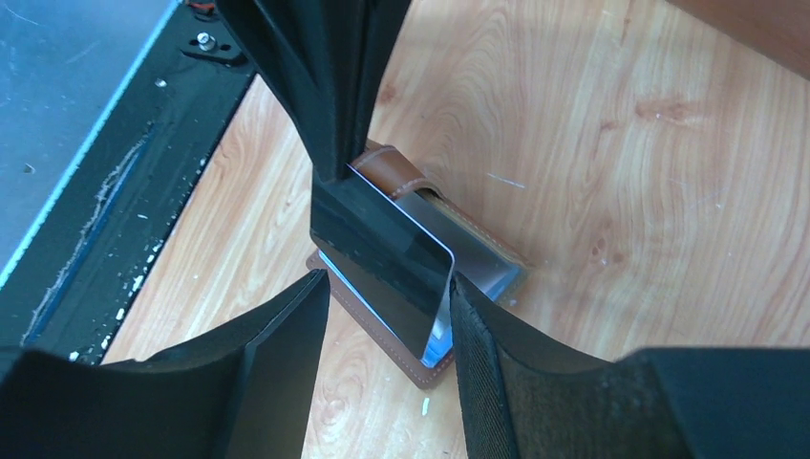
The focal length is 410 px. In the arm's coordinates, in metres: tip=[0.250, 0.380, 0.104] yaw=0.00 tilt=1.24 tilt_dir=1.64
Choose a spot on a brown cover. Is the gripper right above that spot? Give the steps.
Brown cover: pixel (383, 166)
Going straight down, the gripper lands at: (397, 292)
Gap right in the image ≈ 0.001 m
Gap up in the image ≈ 0.042 m
Image right, in the arm's axes = (cos(yaw), sin(yaw)) = (cos(0.00), sin(0.00)) = (1.000, 0.000)
Image up, in the arm's axes = (-sin(yaw), cos(yaw)) = (0.000, 1.000)
Move = gap right × image right + gap up × image up = 0.001 × (1.000, 0.000) + 0.042 × (0.000, 1.000) = (0.001, 0.042) m
Goal = tip + move = (0.250, 0.380) + (0.001, 0.042) = (0.251, 0.422) m
Distance to move = √(0.001² + 0.042²) = 0.042 m
Lined up (within 0.02 m)? 0.042 ≥ 0.02, so no
